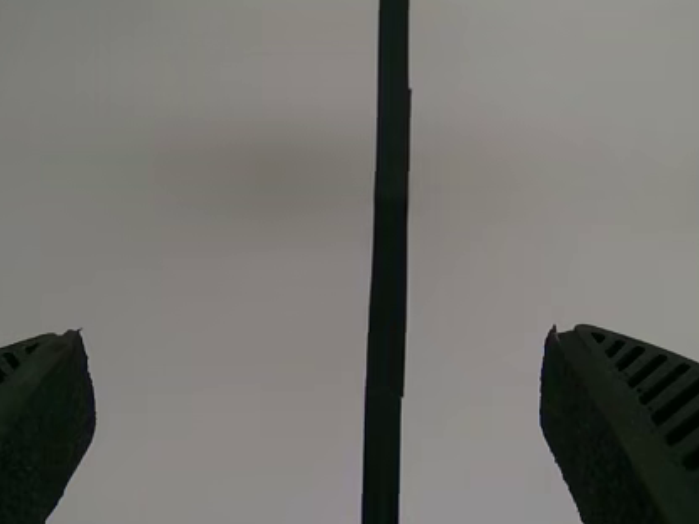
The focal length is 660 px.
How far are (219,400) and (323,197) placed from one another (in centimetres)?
12.4

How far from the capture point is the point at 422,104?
15.24 inches

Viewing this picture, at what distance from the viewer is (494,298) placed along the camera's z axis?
13.75 inches

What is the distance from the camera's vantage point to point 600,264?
0.353 metres

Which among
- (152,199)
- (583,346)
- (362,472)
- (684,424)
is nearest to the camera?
(684,424)

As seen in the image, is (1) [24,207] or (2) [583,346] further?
(1) [24,207]

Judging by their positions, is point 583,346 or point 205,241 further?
point 205,241

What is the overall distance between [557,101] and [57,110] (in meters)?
0.291

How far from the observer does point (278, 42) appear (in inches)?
15.88

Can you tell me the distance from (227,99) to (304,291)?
12.6cm

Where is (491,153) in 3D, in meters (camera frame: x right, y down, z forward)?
(0.080, -0.061, 0.376)

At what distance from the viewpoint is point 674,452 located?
7.8cm

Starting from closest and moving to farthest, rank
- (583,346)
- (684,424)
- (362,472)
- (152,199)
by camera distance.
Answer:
(684,424) → (583,346) → (362,472) → (152,199)

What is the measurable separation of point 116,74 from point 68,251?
0.367 ft

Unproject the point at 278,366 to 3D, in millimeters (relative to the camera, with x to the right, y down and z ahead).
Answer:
(-37, 55, 341)

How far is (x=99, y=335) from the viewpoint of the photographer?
1.147 ft

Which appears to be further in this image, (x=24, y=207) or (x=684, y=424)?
(x=24, y=207)

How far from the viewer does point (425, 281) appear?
0.353 meters

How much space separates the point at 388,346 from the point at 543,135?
152mm

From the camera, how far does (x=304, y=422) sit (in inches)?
13.05

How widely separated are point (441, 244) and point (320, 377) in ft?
0.318

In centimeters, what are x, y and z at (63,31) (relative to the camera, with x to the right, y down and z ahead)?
(-17.4, -14.0, 41.2)

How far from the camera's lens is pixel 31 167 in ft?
1.257
